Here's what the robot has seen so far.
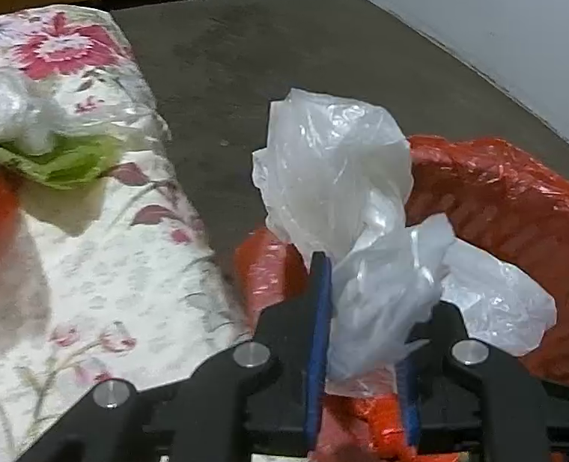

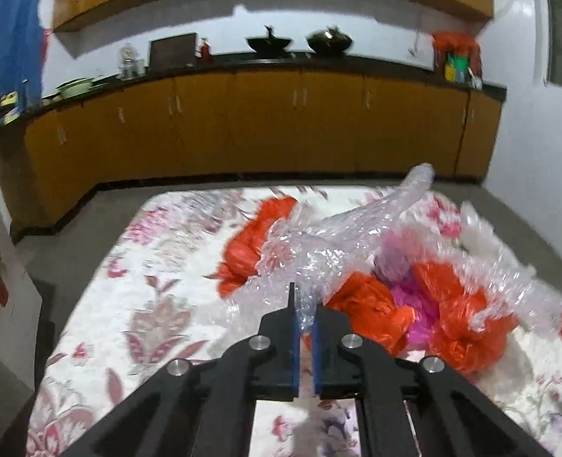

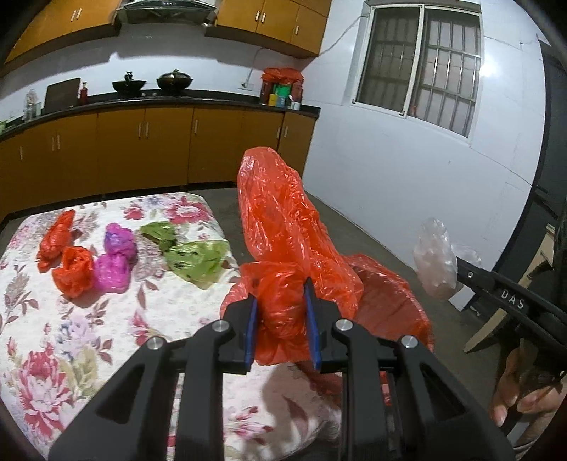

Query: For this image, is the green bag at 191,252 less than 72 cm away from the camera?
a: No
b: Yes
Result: b
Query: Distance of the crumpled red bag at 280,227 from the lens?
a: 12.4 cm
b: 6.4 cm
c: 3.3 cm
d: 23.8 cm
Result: a
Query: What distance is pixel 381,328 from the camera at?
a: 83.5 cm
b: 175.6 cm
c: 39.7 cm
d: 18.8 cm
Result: c
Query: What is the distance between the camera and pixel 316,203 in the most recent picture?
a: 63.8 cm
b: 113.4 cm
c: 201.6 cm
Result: c
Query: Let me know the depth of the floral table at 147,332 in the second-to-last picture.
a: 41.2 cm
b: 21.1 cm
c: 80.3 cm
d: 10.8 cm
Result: b
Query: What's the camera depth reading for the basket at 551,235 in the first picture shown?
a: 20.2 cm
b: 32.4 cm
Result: b
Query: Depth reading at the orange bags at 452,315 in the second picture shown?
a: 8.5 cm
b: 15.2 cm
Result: b
